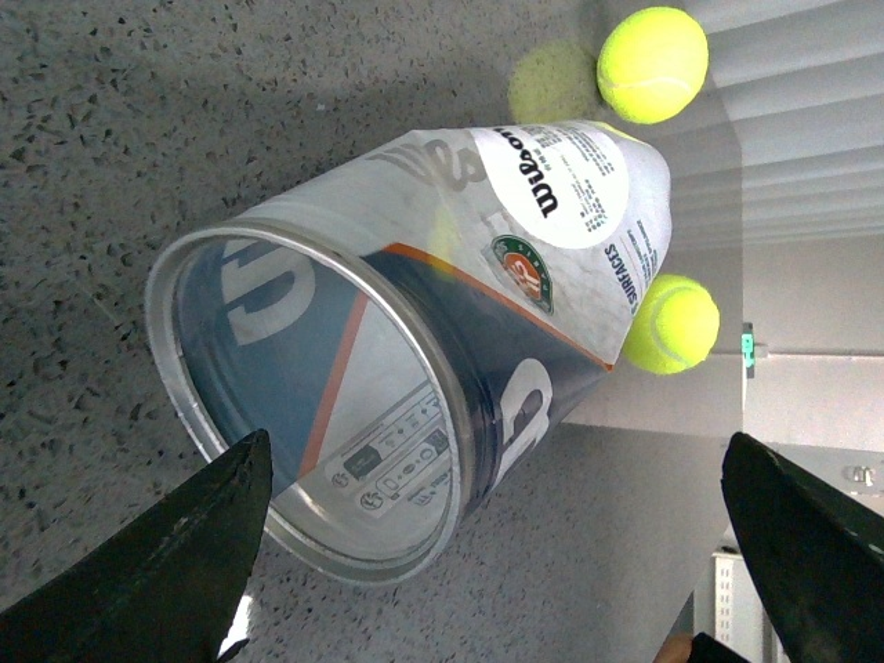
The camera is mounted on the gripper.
Please report the left/right offset of the can at (416, 310) from the gripper. Report lengths in cm.
left by 1.3

If I want the fingers aimed exactly at the ball at (655, 54), how do I shift them without going forward? Report lengths in cm.
right by 11.9 and up by 5.3

How much farther forward along the gripper's axis is the can at (416, 310) than the fingertips? Report lengths in cm.
1.3

Wrist camera view: which way, up or down, to aim the gripper at the can at (416, 310)?
up

